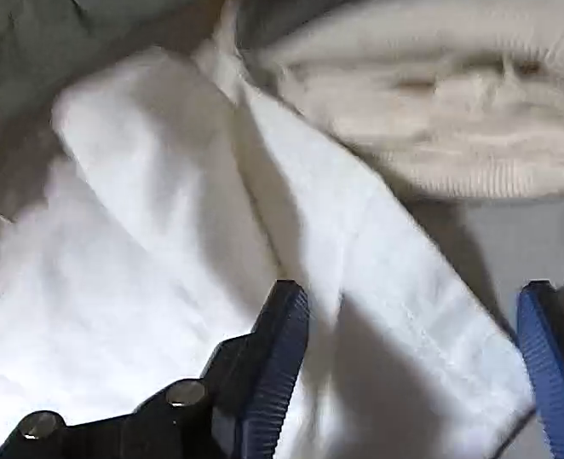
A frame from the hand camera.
Question: Give me the range from the camera to the spot at [70, 322].
[A] 114.5 cm [B] 54.1 cm [C] 25.5 cm [D] 12.1 cm
Answer: C

Question: For this image, determine the depth of the spot at [268, 98].
[A] 28.7 cm [B] 19.5 cm
Answer: B

Question: From the camera, how far is the spot at [538, 119]?
[A] 7.0 cm [B] 24.5 cm [C] 13.1 cm
Answer: C

Question: What distance separates the spot at [350, 230] from the camera?
[A] 16.6 cm [B] 28.1 cm
Answer: A

Question: Estimate the camera's range to the spot at [298, 393].
[A] 15.8 cm [B] 29.4 cm [C] 54.6 cm [D] 8.5 cm
Answer: A

